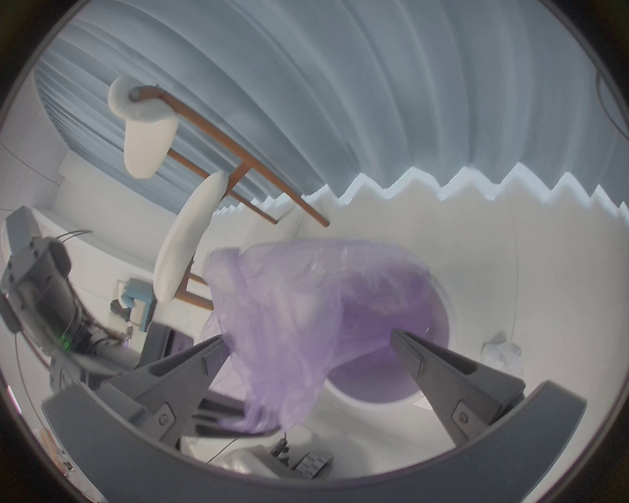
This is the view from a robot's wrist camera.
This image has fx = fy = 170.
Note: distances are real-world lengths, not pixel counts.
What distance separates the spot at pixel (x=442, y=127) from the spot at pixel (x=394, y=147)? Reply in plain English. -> The straight-line distance between the spot at pixel (x=442, y=127) and the spot at pixel (x=394, y=147) is 7.0 in.
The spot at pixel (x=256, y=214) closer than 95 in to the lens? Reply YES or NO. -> YES.
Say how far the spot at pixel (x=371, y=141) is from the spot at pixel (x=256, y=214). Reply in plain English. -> The real-world distance between the spot at pixel (x=371, y=141) and the spot at pixel (x=256, y=214) is approximately 34.2 in.
